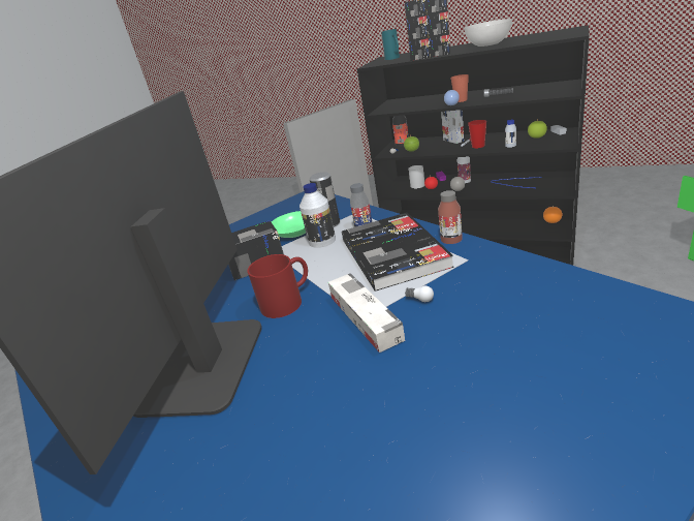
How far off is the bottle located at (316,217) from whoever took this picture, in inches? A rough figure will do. About 41 inches
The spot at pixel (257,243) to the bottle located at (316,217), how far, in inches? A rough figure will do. About 6 inches
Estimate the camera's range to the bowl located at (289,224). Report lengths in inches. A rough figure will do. About 48 inches
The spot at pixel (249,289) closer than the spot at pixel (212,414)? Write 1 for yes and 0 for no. 0
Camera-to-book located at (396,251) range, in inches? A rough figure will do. About 37 inches
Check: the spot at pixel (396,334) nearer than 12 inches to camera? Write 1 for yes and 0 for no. 0
